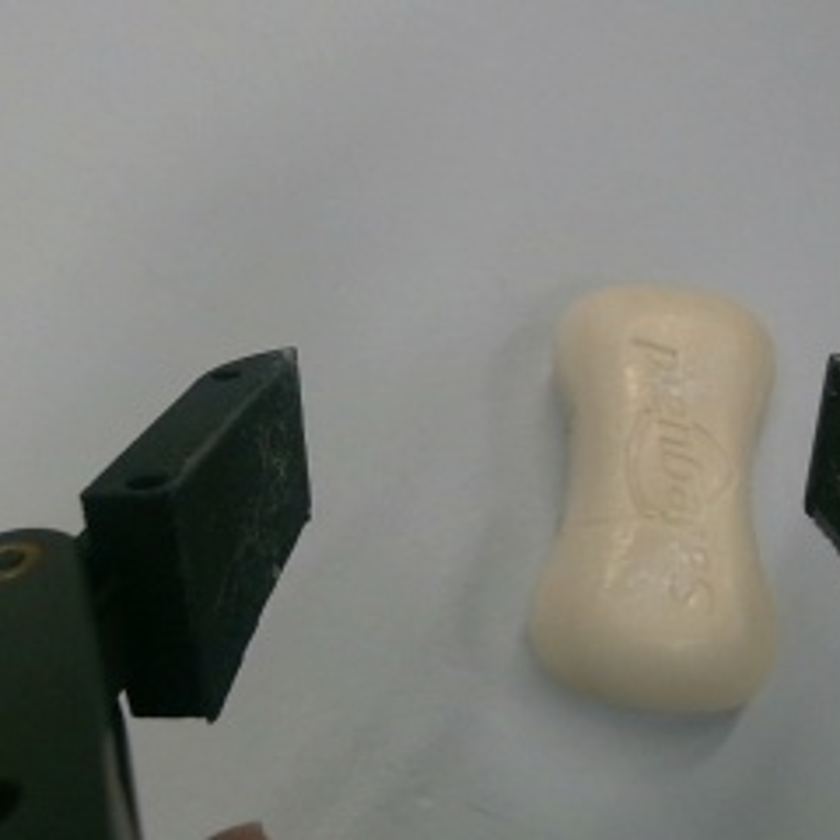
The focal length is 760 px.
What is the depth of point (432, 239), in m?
0.207
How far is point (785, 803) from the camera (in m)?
0.166
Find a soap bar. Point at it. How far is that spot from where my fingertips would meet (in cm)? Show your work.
Where the fingertips would meet: pixel (544, 387), depth ≈ 10.8 cm
Soap bar: pixel (652, 603), depth ≈ 14.9 cm
Forward = object depth − fingertip depth = 14.9 − 10.8 = 4.1 cm
Right of the fingertips ≈ 2.3 cm
Down from the fingertips ≈ 4.1 cm
Total distance = √(forward² + right² + down²) = √(4.1² + 2.3² + 4.1²) = 6.2 cm
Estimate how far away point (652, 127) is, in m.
0.220
